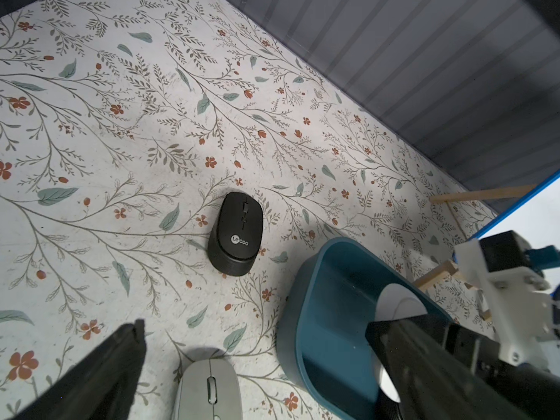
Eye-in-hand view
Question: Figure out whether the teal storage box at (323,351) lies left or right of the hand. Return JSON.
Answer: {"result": "right"}

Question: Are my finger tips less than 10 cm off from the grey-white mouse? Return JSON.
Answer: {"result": false}

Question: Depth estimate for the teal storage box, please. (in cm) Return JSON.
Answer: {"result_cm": 31.5}

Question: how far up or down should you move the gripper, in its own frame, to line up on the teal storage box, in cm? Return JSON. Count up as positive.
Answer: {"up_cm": -22.0}

